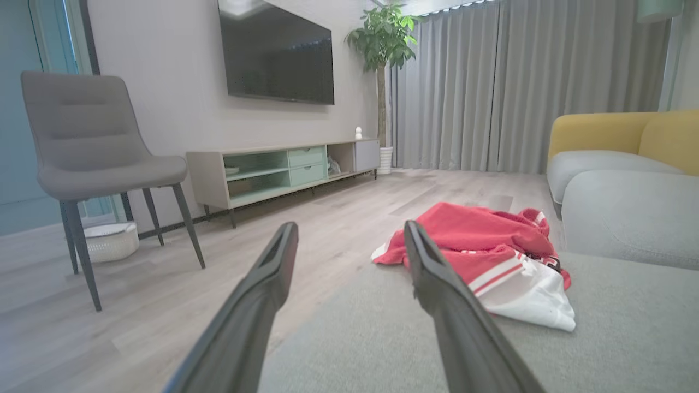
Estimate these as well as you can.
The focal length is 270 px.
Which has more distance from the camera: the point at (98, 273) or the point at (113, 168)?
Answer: The point at (98, 273)
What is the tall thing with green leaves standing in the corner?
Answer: A potted plant
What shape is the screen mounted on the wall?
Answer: Rectangular
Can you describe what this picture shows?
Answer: A gripper reaches toward a crumpled red and white garment on a grey surface in a living room with a wall-mounted TV, a low cabinet, a chair, a plant, grey curtains and a yellow and grey sofa.
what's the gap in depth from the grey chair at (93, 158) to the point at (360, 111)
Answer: About 2.296 m
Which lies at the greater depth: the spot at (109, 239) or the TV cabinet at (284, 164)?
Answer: The TV cabinet
